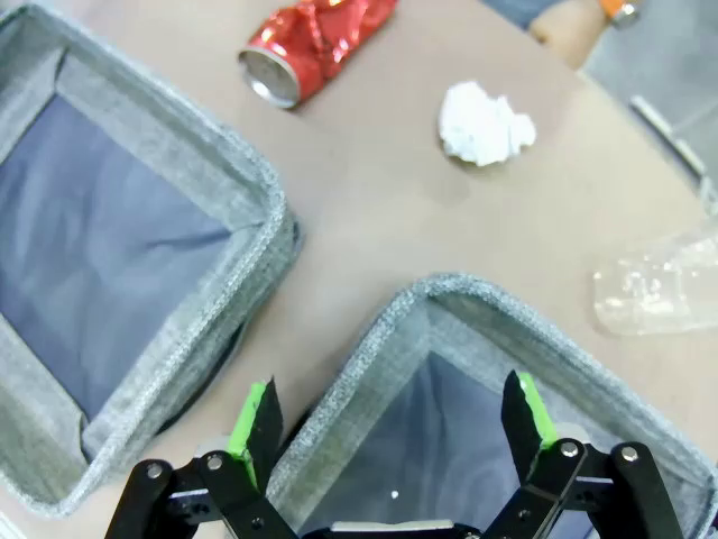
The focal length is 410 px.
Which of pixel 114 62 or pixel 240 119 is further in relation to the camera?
pixel 240 119

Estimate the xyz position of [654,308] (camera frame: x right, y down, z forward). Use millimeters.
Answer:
(236, 23, 266)

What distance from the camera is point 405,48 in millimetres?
278

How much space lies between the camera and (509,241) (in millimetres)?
266

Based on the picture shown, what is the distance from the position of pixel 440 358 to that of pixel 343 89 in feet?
0.63

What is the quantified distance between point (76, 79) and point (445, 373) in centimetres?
34.6

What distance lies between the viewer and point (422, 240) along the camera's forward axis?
260 millimetres

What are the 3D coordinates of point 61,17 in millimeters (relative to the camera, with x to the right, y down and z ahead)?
(-190, -169, 174)

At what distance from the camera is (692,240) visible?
0.937 feet

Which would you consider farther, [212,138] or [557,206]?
[557,206]

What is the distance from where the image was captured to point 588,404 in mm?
222

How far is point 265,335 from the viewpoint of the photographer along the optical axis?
0.24 meters

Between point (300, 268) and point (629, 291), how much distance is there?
0.24 metres

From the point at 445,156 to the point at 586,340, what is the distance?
165 mm

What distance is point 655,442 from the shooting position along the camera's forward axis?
0.19 meters

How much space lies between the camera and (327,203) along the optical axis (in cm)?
25.7

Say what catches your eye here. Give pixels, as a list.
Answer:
- clear bottle (663, 286)

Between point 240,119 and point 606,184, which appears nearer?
point 240,119
